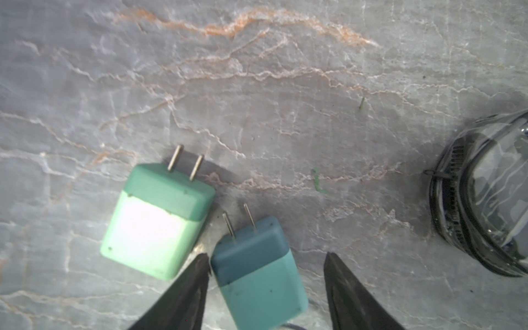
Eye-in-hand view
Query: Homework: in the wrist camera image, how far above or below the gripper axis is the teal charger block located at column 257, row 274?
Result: 0.2 cm down
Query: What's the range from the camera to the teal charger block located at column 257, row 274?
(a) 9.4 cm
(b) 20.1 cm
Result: (a) 9.4 cm
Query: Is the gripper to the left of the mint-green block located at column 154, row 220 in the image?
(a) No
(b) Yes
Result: (a) No
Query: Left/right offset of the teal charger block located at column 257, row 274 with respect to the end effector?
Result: 0.4 cm left
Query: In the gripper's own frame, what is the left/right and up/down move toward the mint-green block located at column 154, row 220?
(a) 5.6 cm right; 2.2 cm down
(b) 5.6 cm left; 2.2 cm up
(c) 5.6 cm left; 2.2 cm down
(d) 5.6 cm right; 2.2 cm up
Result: (b) 5.6 cm left; 2.2 cm up
